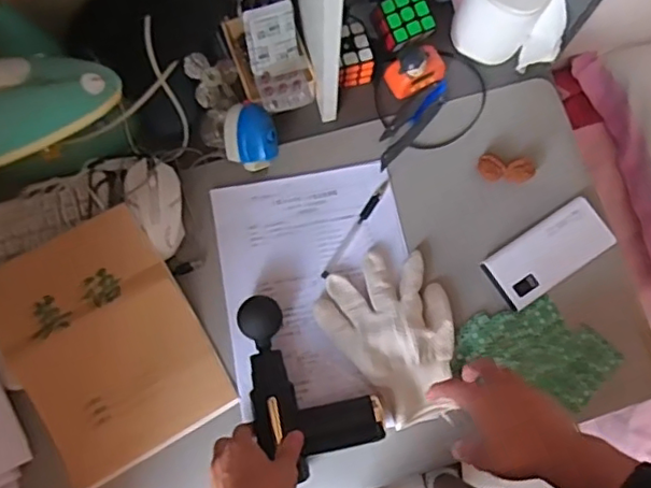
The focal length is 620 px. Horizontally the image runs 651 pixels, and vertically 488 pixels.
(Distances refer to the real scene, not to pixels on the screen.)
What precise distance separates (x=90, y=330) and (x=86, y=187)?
15.1 centimetres

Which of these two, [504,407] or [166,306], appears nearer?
[504,407]

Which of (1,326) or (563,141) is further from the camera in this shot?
(563,141)

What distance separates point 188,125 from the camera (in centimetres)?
70.0

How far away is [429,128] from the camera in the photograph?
2.374 feet

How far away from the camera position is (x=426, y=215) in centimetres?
71.2

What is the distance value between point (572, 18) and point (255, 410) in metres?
0.520

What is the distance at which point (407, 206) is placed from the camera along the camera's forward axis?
2.342 feet

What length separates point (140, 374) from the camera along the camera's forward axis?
675mm

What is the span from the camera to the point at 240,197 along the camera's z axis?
2.327 feet

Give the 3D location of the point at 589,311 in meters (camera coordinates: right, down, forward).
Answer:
(0.287, 0.073, 0.683)

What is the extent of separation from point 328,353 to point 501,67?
38.9 cm

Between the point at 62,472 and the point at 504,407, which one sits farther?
the point at 62,472

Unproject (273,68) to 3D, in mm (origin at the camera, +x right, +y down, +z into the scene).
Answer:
(-57, -195, 683)

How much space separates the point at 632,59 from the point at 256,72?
53.2 cm

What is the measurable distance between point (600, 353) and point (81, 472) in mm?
554

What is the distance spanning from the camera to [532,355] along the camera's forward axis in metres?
0.677

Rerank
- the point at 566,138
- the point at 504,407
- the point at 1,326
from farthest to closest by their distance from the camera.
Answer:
the point at 566,138
the point at 1,326
the point at 504,407

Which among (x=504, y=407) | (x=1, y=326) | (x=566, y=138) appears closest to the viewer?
(x=504, y=407)

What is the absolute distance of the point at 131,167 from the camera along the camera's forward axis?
0.686 meters

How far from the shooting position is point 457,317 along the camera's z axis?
0.689 meters

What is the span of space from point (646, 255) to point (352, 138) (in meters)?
0.460

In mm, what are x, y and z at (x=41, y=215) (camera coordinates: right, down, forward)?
(-305, -31, 674)
